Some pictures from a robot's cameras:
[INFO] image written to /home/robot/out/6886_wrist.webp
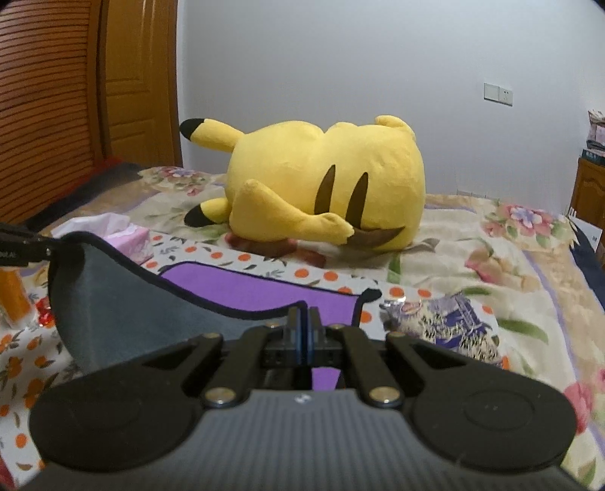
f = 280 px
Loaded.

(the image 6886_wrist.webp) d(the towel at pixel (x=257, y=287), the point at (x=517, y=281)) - 44.7 centimeters
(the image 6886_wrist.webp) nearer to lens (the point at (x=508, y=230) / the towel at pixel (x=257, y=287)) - the towel at pixel (x=257, y=287)
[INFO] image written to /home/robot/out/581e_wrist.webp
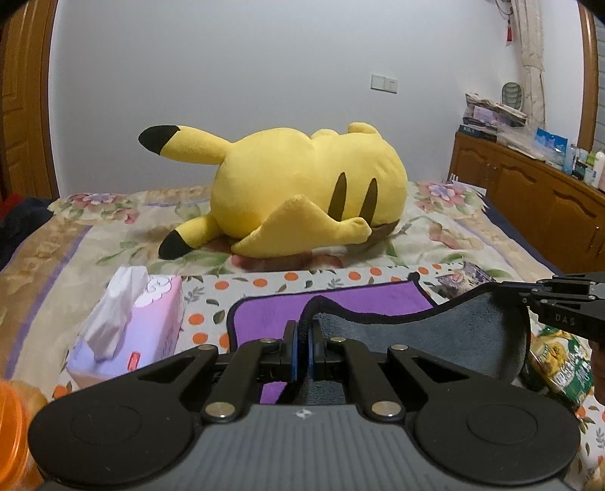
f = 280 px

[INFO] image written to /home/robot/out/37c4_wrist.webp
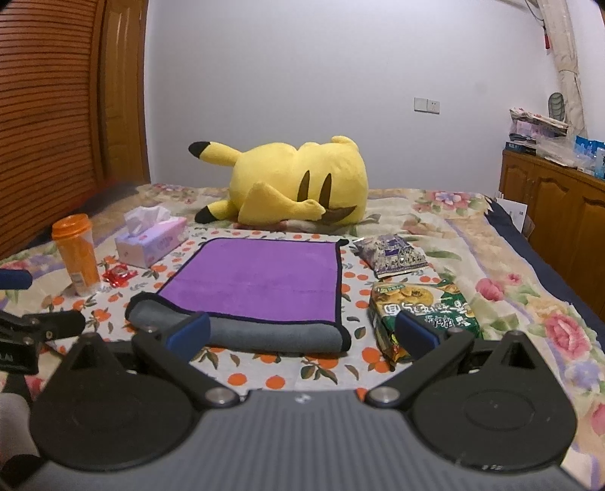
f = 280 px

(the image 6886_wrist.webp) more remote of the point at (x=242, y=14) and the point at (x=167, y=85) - the point at (x=167, y=85)
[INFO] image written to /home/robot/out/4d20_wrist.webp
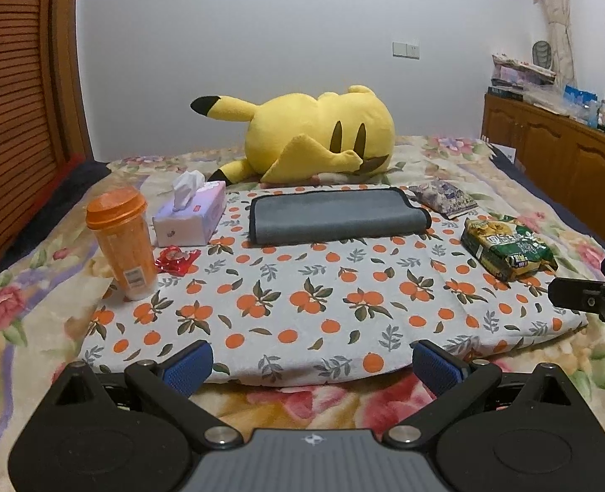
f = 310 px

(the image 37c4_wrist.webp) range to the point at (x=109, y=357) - 6.2 centimeters
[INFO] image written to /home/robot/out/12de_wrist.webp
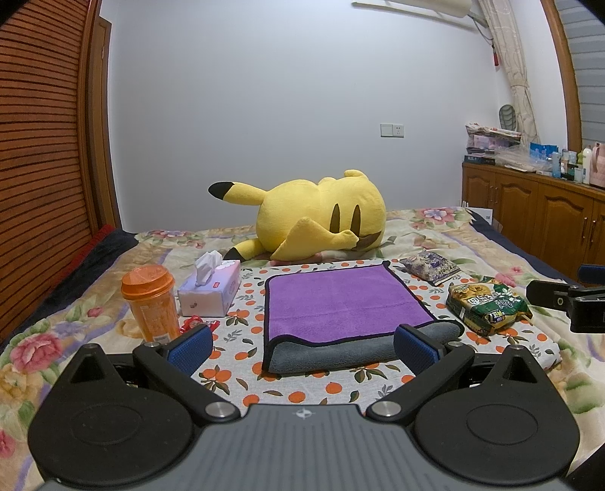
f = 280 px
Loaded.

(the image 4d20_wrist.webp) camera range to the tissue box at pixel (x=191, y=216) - 45.8 centimeters
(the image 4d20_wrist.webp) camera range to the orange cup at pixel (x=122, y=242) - 32.3 centimeters
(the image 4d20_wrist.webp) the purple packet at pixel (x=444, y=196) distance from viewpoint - 57.2 centimeters
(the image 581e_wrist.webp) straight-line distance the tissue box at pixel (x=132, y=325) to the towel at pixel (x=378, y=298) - 31.5 centimeters
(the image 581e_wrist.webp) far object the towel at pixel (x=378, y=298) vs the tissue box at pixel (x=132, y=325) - the towel
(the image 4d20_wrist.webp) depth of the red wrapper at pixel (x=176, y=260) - 42.8 centimeters
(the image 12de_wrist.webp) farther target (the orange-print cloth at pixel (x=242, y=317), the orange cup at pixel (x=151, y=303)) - the orange-print cloth
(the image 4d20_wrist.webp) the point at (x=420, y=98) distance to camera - 166.3 centimeters
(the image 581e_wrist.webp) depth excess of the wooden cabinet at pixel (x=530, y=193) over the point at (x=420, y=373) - 99.0 centimeters
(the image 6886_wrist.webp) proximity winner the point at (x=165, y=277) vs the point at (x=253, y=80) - the point at (x=165, y=277)
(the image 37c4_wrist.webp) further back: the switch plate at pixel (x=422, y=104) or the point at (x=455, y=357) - the switch plate at pixel (x=422, y=104)
